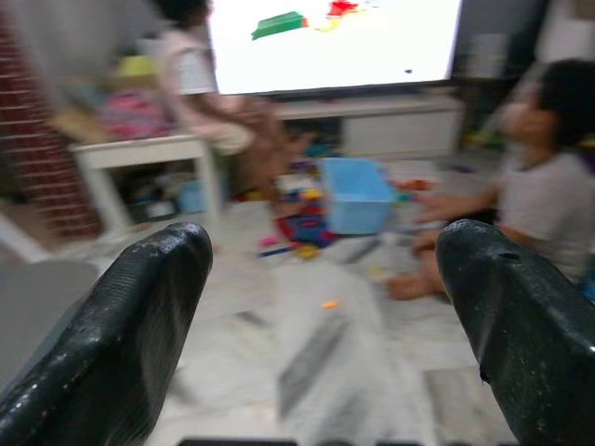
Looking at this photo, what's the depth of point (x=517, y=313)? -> 0.068 metres
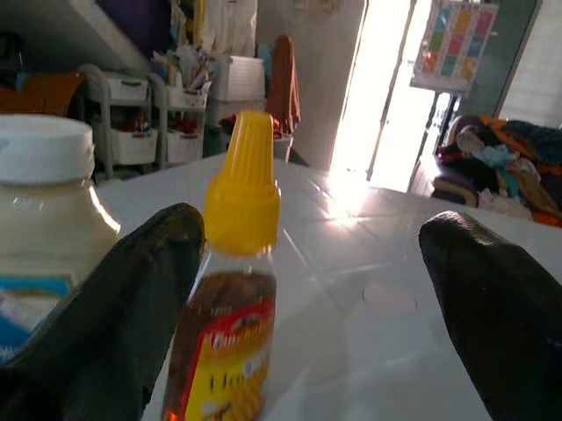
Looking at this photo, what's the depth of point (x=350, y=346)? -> 0.259 metres
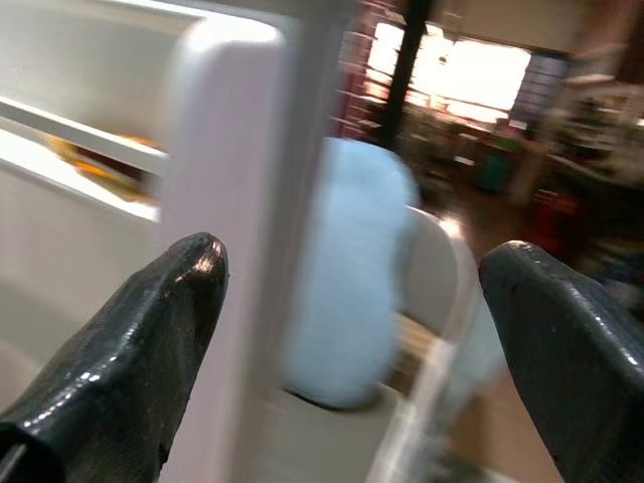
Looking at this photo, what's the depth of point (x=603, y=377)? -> 0.062 metres
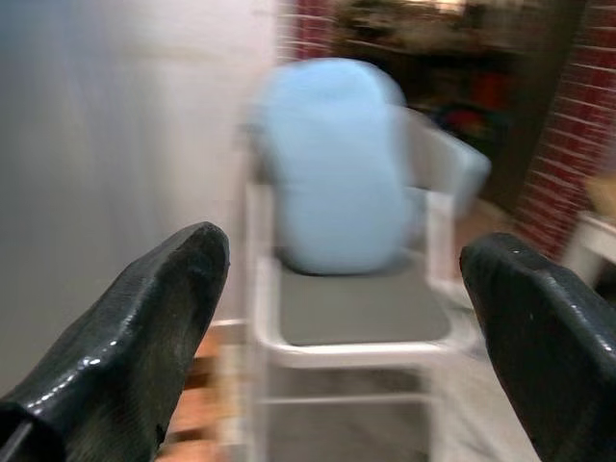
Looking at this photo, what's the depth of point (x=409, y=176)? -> 0.832 metres
